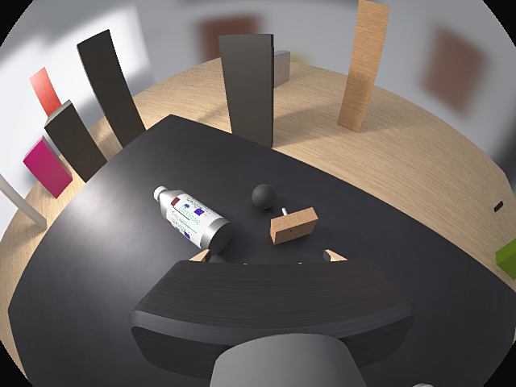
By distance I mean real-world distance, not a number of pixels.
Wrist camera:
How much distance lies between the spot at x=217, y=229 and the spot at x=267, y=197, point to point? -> Approx. 0.098 m.
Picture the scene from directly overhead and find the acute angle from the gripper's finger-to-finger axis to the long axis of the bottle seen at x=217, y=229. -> Approx. 33°.
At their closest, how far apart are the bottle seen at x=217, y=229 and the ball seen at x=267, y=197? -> Approx. 0.055 m.
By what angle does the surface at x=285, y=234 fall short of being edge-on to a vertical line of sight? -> Approx. 0°.
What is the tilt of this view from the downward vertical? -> Approx. 37°.
